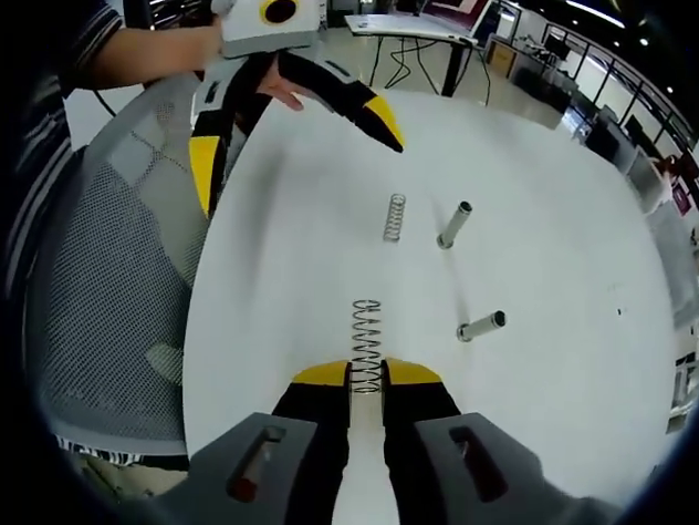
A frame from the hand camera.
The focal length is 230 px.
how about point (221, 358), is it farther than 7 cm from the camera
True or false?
true
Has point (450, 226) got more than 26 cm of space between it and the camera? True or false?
false
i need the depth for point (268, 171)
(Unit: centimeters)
27.1
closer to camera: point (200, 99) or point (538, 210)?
point (200, 99)
